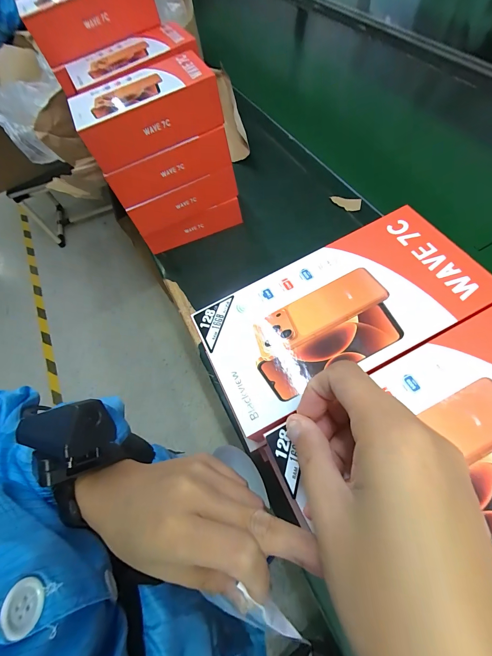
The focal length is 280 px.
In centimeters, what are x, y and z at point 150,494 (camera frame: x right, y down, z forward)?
(-5.3, 9.1, 15.3)

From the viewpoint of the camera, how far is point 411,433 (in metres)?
0.088

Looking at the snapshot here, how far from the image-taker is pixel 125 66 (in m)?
0.395

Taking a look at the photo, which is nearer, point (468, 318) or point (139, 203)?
point (468, 318)

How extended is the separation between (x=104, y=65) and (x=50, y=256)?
1823 millimetres

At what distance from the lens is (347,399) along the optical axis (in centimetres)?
10.8

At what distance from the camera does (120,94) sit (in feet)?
1.187

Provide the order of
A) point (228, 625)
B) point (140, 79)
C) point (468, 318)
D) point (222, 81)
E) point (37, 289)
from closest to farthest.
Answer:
point (468, 318) → point (228, 625) → point (140, 79) → point (222, 81) → point (37, 289)

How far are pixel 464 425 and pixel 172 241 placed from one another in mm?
500

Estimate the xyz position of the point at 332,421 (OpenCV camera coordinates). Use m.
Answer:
(0.043, 0.047, 0.140)

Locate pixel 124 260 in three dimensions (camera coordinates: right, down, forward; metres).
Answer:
(-0.720, -0.400, 1.653)

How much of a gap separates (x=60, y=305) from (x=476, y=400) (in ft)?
6.154

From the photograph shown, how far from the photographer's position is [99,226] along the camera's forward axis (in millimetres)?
1840

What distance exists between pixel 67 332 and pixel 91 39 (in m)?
1.386

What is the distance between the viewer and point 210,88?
0.351 meters

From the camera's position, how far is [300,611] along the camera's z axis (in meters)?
0.810

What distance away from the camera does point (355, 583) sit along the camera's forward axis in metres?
0.080

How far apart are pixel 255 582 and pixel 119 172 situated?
460mm

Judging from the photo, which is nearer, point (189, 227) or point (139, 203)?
point (139, 203)

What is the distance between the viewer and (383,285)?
0.596 feet

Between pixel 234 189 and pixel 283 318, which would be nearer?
pixel 283 318

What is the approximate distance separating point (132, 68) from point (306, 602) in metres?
1.292

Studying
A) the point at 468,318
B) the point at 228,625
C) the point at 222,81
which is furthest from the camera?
the point at 222,81
